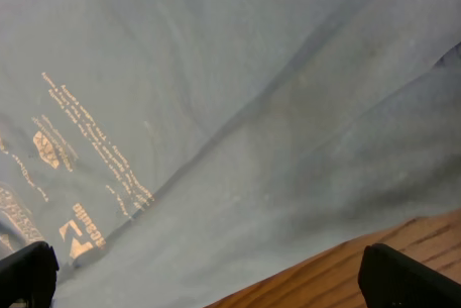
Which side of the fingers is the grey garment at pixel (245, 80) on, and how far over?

2.2 centimetres right

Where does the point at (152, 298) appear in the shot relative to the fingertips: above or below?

below

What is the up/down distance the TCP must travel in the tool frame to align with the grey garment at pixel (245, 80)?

2.2 centimetres up

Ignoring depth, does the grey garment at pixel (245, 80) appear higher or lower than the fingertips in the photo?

higher

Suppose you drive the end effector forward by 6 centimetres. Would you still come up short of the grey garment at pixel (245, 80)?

yep

